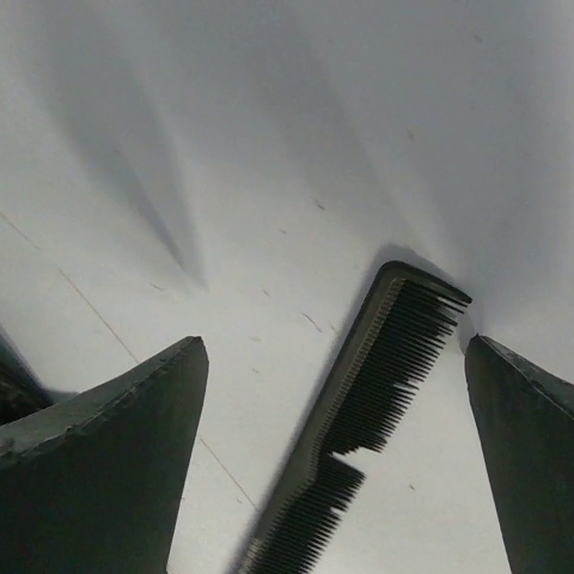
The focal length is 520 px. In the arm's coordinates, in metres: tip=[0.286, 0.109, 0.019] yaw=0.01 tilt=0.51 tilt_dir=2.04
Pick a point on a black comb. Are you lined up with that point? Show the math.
Black comb: pixel (413, 305)
Going straight down, the gripper lands at: (343, 333)
Gap right in the image ≈ 0.021 m
Gap up in the image ≈ 0.012 m
Image right, in the arm's axes = (cos(yaw), sin(yaw)) = (cos(0.01), sin(0.01)) = (1.000, 0.010)
Image up, in the arm's axes = (-sin(yaw), cos(yaw)) = (-0.010, 1.000)
Move = gap right × image right + gap up × image up = 0.021 × (1.000, 0.010) + 0.012 × (-0.010, 1.000) = (0.021, 0.012) m
Target = tip + move = (0.286, 0.109) + (0.021, 0.012) = (0.307, 0.121) m
Length of the move = √(0.021² + 0.012²) = 0.024 m
Lined up (within 0.02 m)? 0.024 ≥ 0.02, so no
